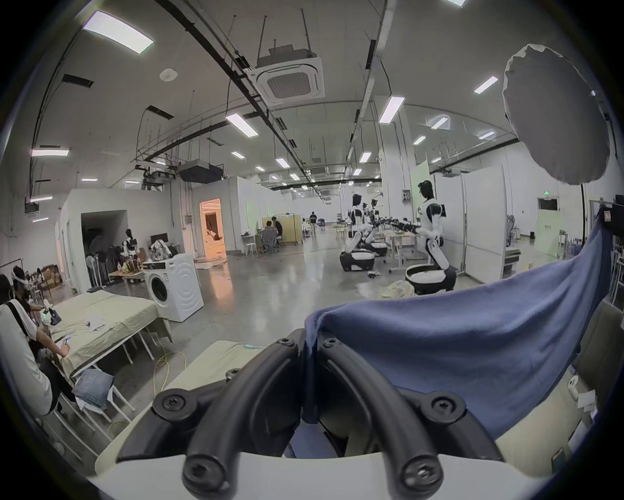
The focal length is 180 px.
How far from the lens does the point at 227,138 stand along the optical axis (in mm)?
6641

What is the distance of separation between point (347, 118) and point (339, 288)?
21.853ft

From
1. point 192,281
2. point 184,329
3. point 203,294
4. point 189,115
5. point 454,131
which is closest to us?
point 184,329

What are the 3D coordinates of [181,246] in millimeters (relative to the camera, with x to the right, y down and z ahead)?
(-5237, -165, 6241)

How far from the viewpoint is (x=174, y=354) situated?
4.418 feet

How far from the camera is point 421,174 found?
3120 millimetres

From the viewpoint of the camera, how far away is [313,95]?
8.057ft

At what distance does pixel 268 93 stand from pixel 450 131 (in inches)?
312.38

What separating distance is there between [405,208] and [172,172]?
8557mm

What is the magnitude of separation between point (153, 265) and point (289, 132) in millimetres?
7528

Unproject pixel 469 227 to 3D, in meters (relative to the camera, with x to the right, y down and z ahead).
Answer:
(2.717, -0.414, 2.425)

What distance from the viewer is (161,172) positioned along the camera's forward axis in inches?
192.45

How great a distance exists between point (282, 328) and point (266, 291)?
1286 millimetres

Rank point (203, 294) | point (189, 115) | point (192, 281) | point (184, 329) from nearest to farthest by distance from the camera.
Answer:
point (184, 329), point (192, 281), point (203, 294), point (189, 115)

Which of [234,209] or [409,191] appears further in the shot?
[234,209]

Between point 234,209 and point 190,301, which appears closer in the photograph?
point 190,301

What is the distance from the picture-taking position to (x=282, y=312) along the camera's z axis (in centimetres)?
238.6

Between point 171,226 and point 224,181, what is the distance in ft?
9.570

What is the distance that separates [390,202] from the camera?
5.465m

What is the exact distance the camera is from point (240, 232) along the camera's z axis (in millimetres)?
6893

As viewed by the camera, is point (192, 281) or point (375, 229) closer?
point (192, 281)

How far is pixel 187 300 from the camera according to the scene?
6.936 ft

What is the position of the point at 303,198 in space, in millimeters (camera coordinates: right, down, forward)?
(-393, -2316, 7927)
